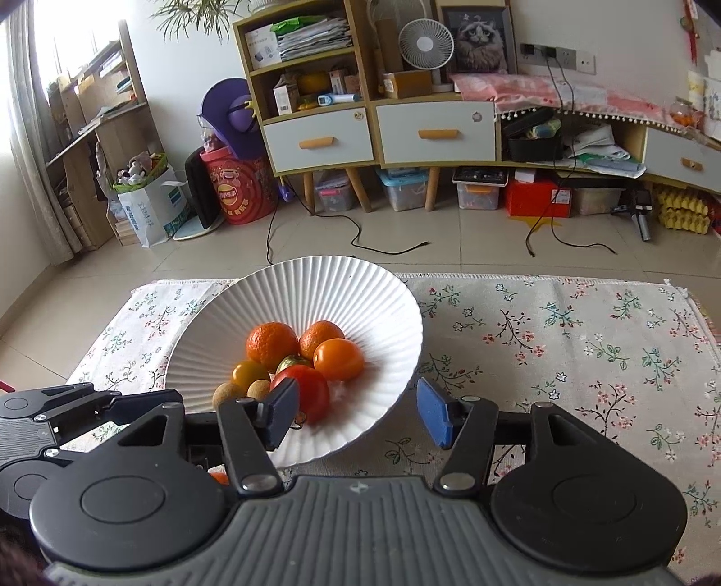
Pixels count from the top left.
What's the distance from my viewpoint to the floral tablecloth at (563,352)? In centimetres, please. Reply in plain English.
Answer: I'd say 23.7 centimetres.
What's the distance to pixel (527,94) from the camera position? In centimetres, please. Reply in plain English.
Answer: Somewhere near 74.6 centimetres.
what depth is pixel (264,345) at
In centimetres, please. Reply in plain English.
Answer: Maybe 24.4 centimetres.
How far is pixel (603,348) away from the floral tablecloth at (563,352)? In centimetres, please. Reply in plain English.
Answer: 4.1 centimetres
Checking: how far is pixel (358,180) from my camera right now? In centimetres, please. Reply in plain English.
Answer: 110.7 centimetres, roughly.
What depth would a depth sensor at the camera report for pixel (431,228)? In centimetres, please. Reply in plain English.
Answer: It's about 103.7 centimetres away.
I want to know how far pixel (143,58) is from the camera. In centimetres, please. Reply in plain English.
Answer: Its depth is about 102.7 centimetres.
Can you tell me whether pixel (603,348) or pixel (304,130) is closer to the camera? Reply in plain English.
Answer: Looks like pixel (603,348).
